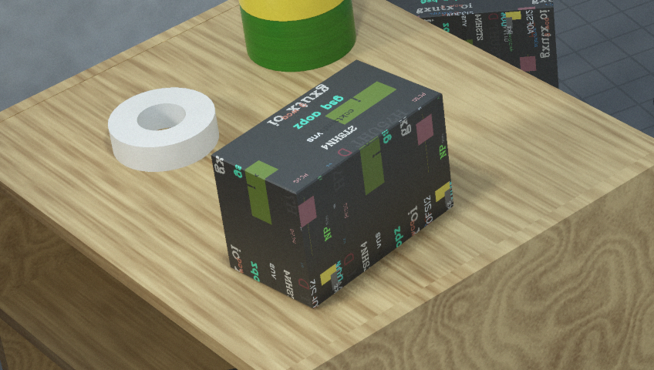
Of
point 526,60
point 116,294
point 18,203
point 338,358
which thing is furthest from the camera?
point 526,60

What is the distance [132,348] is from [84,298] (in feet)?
0.234

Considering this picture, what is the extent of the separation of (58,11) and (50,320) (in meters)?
0.538

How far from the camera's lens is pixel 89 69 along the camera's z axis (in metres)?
1.524

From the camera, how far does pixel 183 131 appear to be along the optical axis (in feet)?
4.630

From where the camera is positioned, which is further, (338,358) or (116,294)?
(116,294)

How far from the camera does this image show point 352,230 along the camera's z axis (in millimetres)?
1276

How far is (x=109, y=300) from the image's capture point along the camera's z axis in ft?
5.002

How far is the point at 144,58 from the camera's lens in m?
1.529

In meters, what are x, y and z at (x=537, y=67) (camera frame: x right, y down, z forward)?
(0.162, -0.091, 1.711)

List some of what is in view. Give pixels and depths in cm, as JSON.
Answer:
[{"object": "box", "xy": [334, 182], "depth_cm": 124.9}]

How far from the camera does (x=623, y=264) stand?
4.506 ft

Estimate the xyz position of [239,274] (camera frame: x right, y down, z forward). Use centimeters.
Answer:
(-5.2, 5.3, 131.1)

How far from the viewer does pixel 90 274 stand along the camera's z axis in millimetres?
1552

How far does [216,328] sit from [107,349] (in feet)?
0.745

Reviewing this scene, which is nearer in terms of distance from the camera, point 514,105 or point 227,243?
point 227,243

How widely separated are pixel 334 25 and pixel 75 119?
18.4 cm

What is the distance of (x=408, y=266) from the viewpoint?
4.259ft
